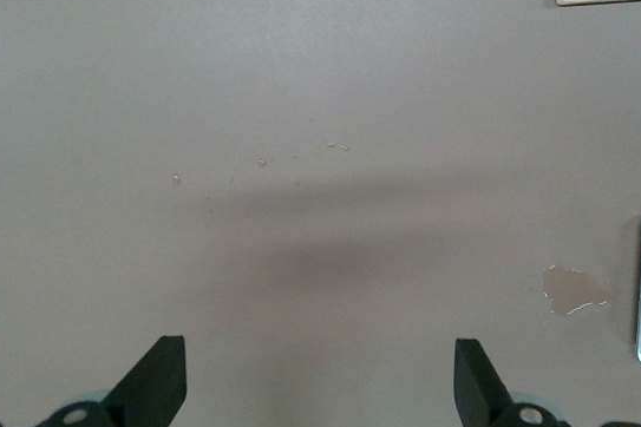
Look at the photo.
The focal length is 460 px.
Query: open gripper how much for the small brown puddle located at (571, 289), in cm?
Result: 5.5 centimetres
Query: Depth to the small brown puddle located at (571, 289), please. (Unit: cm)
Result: 58.5 centimetres
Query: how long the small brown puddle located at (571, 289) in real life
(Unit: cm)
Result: 8.8 centimetres
